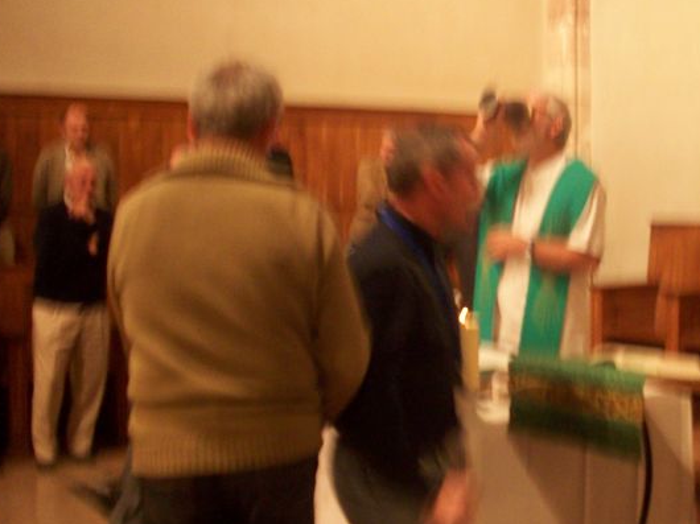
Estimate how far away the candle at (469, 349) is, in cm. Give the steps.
Edges: (467, 307), (472, 392)
Real size ≈ 24.9 cm
Apparent size = √((472 - 467)² + (392 - 307)²) = 85 px
Focal length ≈ 1130 px
Distance = focal length · real size / apparent size = 1130 · 24.9 / 85 = 331.0 cm
